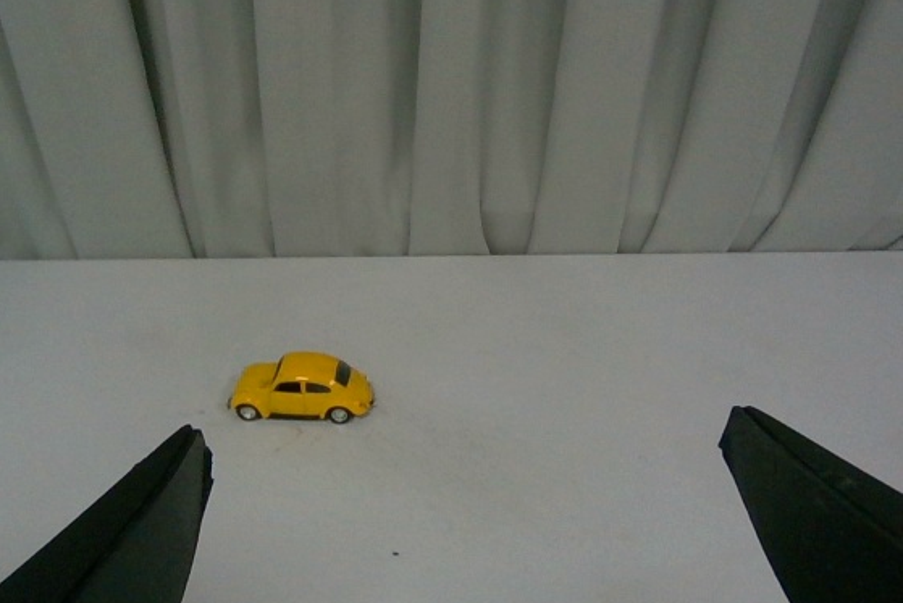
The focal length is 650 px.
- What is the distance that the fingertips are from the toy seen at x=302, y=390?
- 0.371 m
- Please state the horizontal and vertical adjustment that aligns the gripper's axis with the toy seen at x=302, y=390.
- left: 0.069 m, then down: 0.226 m
